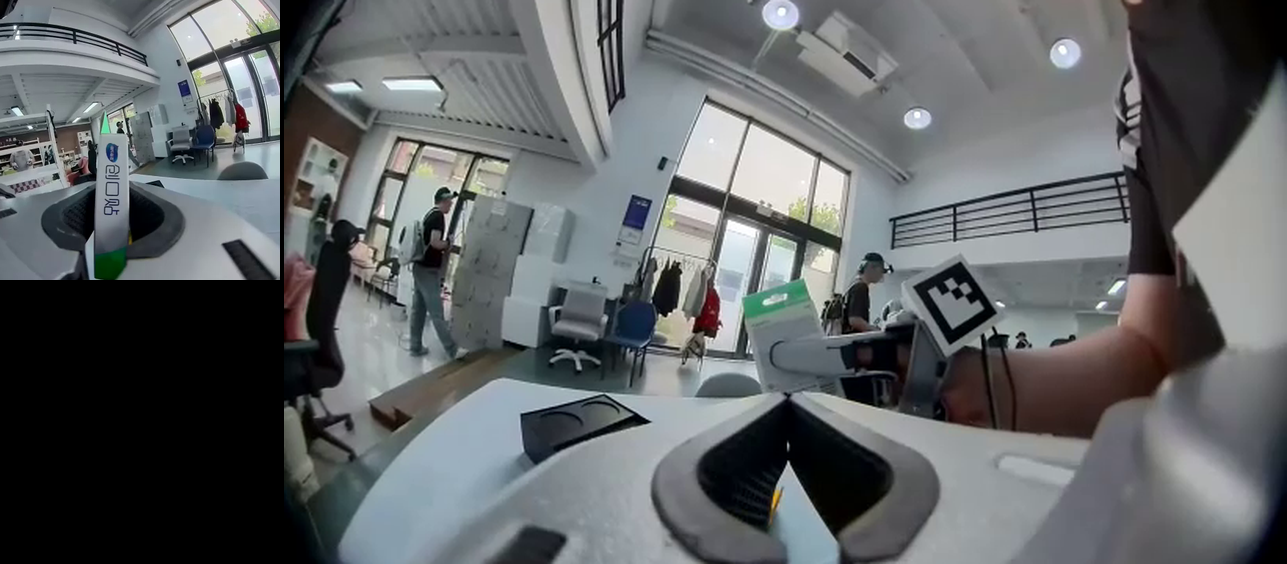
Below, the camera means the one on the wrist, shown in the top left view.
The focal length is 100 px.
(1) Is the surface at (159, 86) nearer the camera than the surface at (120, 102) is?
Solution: Yep.
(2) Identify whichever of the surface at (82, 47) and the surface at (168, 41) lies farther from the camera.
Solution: surface at (168, 41)
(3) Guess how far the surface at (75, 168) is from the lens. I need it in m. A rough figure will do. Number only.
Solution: 2.5
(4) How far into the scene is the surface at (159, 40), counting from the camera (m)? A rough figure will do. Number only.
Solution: 2.8
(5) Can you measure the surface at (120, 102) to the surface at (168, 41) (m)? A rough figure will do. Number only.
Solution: 3.1
